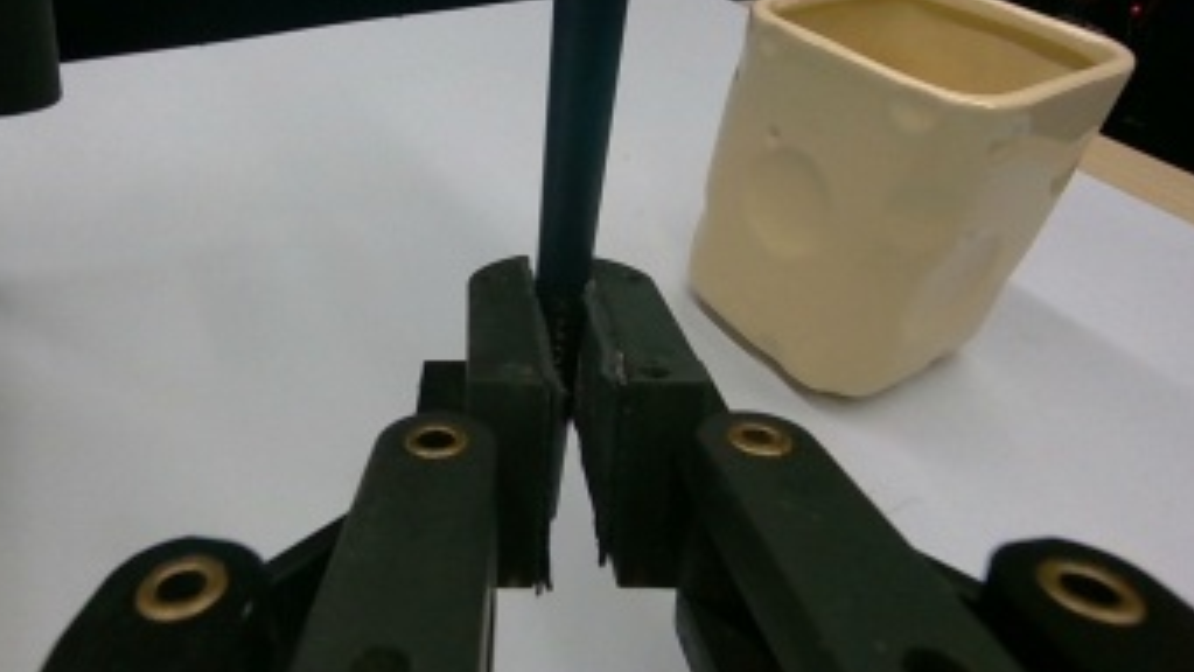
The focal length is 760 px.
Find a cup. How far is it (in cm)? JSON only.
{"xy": [919, 96], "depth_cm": 18.0}
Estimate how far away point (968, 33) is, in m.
0.24
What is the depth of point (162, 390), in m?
0.24
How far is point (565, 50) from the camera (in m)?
0.08
